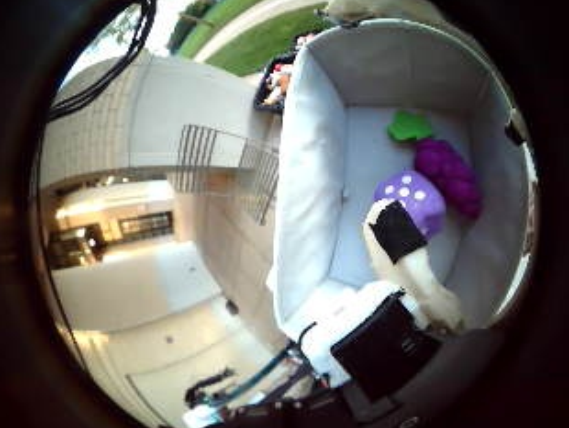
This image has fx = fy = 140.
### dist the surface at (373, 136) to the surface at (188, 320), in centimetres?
about 359 cm

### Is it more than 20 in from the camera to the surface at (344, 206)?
no

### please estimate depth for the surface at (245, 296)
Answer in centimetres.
about 216 cm

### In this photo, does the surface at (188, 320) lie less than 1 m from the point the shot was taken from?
no

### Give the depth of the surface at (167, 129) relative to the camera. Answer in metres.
about 0.66 m

